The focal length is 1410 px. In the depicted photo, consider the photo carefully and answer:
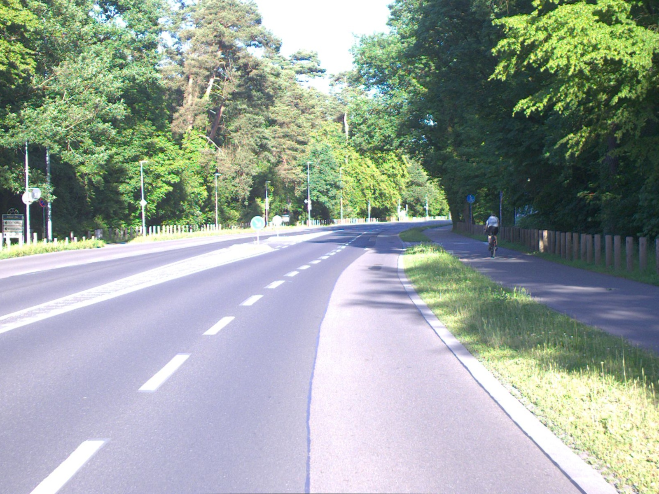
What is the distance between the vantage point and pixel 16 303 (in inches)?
896

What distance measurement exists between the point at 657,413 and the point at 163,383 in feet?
14.1

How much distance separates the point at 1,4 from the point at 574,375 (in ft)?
174

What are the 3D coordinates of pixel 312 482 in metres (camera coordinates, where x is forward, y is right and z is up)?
(7.91, -0.09, -1.31)

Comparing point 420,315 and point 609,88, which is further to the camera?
point 609,88

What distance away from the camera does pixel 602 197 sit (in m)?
54.4

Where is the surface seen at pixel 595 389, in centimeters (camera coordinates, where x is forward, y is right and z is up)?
(1213, 228, -121)

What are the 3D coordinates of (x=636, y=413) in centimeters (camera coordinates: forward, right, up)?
(1067, 231, -125)

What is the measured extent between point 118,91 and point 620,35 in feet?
135

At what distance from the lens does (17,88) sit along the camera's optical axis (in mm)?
69123

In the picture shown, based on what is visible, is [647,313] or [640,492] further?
[647,313]

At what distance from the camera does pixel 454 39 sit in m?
58.0

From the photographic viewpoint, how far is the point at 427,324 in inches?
772

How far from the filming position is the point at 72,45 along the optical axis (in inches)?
2892

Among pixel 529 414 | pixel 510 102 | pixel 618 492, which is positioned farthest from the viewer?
pixel 510 102

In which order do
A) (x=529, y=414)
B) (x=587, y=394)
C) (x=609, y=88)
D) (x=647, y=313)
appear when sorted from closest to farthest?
(x=529, y=414), (x=587, y=394), (x=647, y=313), (x=609, y=88)

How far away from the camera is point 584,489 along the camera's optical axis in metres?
7.95

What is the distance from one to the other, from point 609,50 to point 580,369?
22.8m

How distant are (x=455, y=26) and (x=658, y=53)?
69.2ft

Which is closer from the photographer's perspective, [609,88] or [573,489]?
[573,489]

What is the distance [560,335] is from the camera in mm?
16450

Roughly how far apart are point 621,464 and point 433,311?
45.2 feet

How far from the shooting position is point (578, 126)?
4317cm
